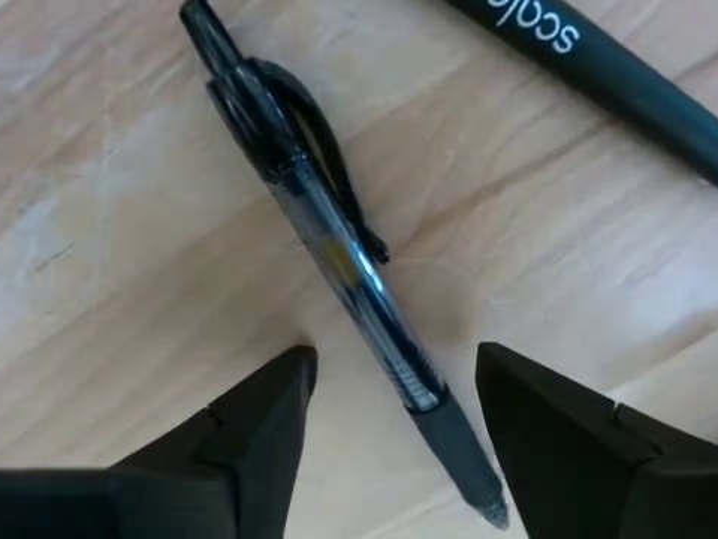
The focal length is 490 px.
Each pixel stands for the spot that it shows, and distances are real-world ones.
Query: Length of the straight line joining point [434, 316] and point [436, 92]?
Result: 4.9 centimetres
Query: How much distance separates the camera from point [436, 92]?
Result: 9.8 centimetres
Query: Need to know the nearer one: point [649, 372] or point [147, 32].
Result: point [147, 32]
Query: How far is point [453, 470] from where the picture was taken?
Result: 11.6 centimetres
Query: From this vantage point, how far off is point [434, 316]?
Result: 11.4 centimetres
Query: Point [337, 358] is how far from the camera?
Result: 11.3 centimetres
